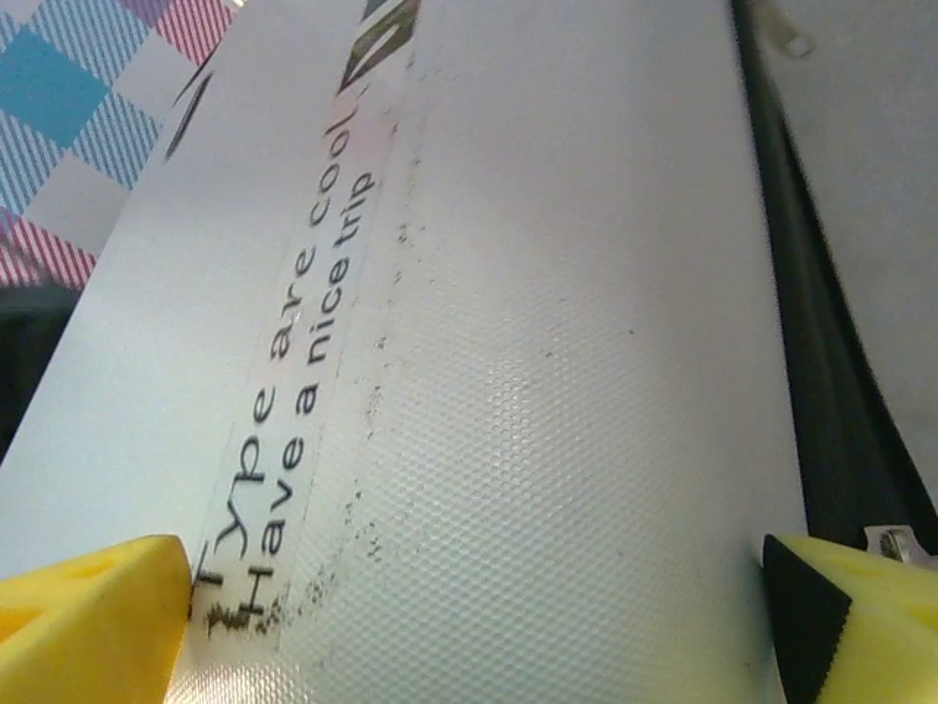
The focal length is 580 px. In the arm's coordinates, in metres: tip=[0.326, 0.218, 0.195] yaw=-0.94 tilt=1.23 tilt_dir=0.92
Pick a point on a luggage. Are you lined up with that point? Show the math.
Luggage: at (557, 367)
Where the gripper would land if it went straight down: (471, 571)
Error right in the picture ≈ 0.024 m
Error up in the picture ≈ 0.025 m
Picture right, in the arm's axes = (cos(yaw), sin(yaw)) = (cos(-0.94), sin(-0.94)) = (0.590, -0.808)
Picture up, in the arm's axes = (-sin(yaw), cos(yaw)) = (0.808, 0.590)
Move = error right × picture right + error up × picture up = 0.024 × (0.590, -0.808) + 0.025 × (0.808, 0.590) = (0.034, -0.005) m
Goal = tip + move = (0.326, 0.218) + (0.034, -0.005) = (0.360, 0.213) m
Distance to move = √(0.034² + (-0.005)²) = 0.034 m
Lined up (within 0.02 m)? 0.034 ≥ 0.02, so no
